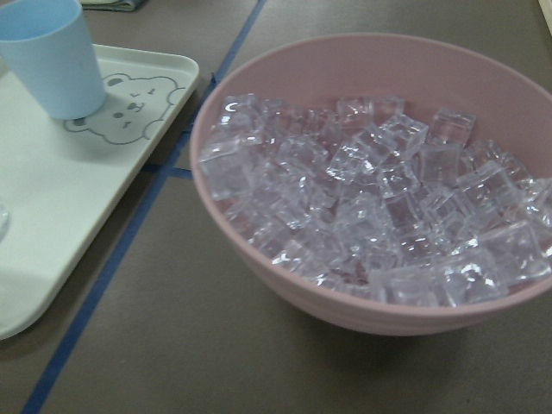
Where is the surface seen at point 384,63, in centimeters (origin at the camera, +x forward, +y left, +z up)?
(27.8, -7.5, 10.1)

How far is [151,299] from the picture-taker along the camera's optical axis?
258mm

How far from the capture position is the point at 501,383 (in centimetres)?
22.1

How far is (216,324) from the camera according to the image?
246mm

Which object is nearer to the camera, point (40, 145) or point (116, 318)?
point (116, 318)

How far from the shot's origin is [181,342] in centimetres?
24.0

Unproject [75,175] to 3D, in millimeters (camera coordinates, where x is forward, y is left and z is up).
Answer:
(326, 164, 28)

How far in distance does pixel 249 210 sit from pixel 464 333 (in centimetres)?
15.2

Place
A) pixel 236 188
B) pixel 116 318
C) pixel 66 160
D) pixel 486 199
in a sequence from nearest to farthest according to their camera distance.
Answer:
pixel 236 188 → pixel 486 199 → pixel 116 318 → pixel 66 160

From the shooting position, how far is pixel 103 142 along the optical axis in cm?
35.0

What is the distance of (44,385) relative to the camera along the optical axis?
8.91 inches

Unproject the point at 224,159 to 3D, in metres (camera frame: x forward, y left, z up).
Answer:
(0.202, 0.026, 0.025)

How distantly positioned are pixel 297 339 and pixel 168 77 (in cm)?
29.9

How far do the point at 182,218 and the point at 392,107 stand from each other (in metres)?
0.170

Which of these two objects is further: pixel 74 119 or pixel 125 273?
pixel 74 119

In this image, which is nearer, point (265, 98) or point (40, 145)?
point (265, 98)

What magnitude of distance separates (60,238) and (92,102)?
14.2 centimetres

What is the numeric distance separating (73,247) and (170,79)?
204mm

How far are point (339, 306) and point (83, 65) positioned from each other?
30.6 cm

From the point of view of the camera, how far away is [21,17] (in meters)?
0.339

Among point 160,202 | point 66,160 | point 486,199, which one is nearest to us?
point 486,199

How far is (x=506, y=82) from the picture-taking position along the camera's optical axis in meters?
0.246

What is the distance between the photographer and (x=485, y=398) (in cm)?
21.6
